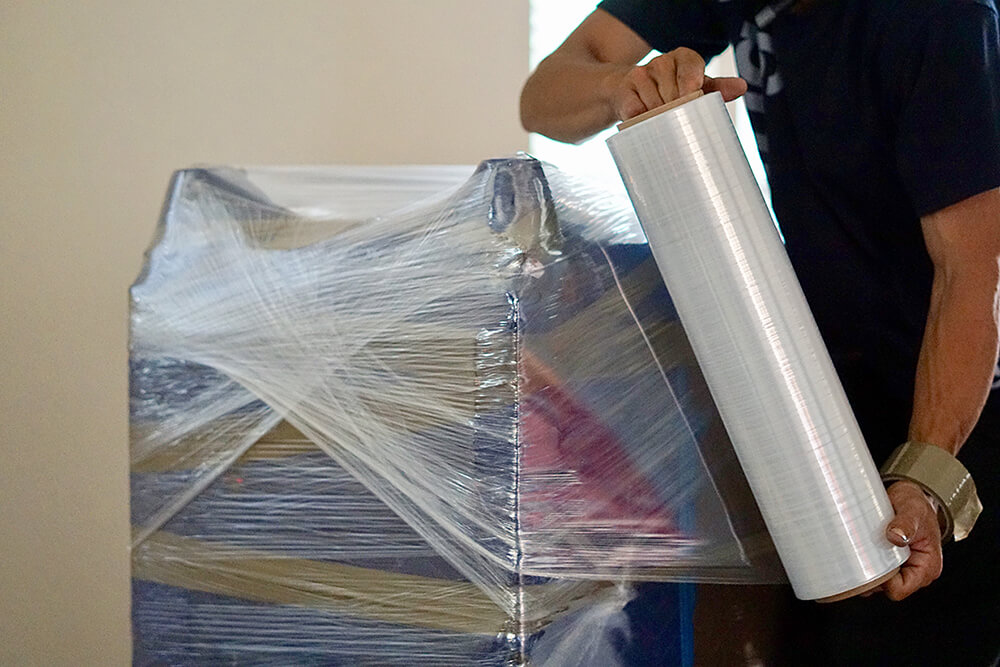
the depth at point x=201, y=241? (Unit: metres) 1.71
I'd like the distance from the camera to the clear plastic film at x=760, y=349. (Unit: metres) 1.35
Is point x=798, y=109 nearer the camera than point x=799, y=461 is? Nope
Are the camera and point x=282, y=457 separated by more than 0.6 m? Yep
